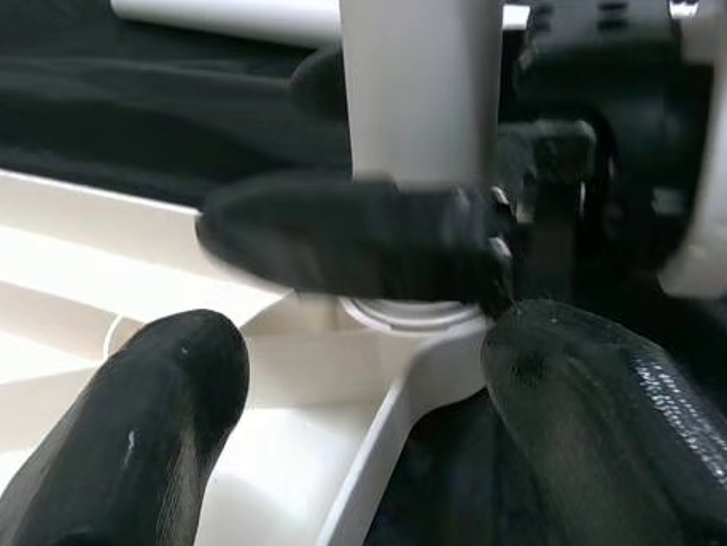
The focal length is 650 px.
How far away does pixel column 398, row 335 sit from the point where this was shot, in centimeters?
approximately 17.5 centimeters
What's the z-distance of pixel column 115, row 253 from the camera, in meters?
approximately 0.252 meters
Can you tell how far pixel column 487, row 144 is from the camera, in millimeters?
approximately 152 millimeters
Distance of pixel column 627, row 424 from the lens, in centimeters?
approximately 6.6 centimeters
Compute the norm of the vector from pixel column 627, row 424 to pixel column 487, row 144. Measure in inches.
approximately 3.8 inches
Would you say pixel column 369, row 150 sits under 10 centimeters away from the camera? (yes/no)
no
